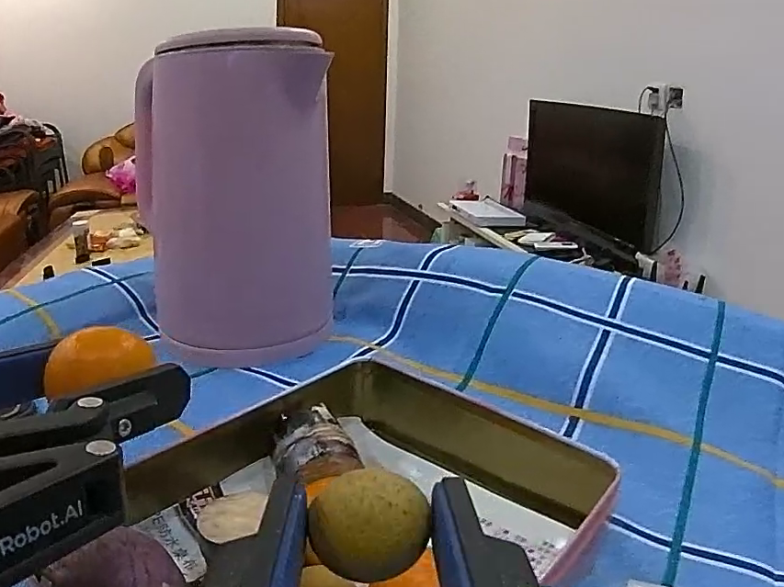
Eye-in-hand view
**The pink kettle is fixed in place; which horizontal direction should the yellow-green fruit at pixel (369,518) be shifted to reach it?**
left

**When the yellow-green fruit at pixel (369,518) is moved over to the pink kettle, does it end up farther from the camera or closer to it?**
farther

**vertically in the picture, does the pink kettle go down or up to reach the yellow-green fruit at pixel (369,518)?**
down

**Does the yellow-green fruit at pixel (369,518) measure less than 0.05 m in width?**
Yes

